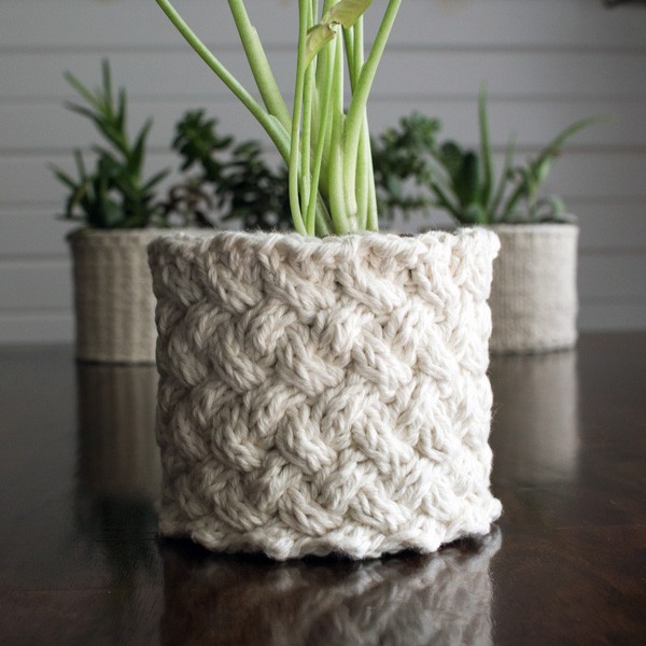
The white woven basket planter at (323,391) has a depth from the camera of 49.1 centimetres.
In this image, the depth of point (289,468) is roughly 49.3 centimetres.
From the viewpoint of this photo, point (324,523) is 49.0 centimetres away.
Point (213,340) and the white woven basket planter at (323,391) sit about 4.2 centimetres from each other.
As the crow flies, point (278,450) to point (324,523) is 2.9 centimetres.
